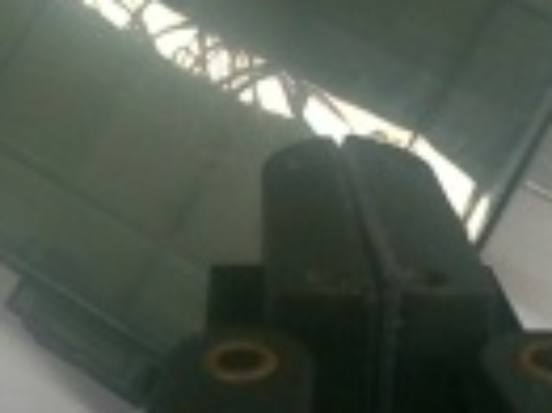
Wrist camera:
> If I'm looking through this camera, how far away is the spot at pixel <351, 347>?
8.1 centimetres
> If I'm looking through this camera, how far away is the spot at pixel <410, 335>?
8.1 centimetres
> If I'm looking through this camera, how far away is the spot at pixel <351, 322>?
8.1 centimetres
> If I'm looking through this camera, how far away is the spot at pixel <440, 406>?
8.1 centimetres
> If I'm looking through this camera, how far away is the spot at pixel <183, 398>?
7.1 centimetres
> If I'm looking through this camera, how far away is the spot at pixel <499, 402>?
7.2 centimetres
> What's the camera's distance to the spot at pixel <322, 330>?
8.1 centimetres
